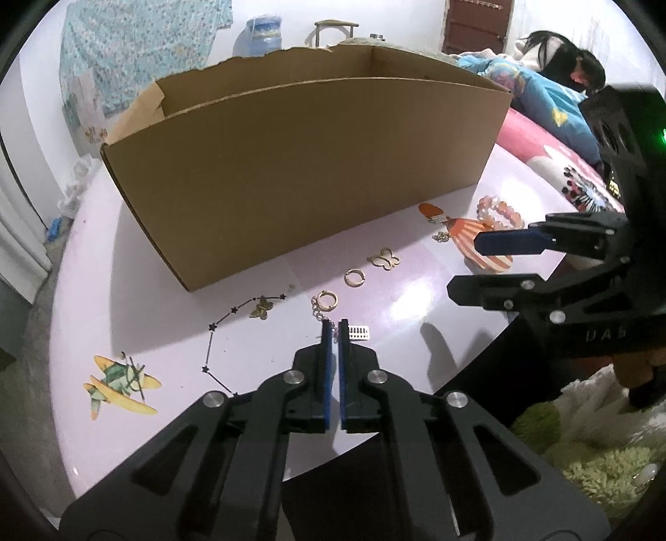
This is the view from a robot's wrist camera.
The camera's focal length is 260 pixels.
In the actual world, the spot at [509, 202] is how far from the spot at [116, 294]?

38 cm

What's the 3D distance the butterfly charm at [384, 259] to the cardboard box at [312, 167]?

8 cm

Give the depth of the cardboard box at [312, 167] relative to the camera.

13 cm

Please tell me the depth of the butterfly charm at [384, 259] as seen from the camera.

18 cm

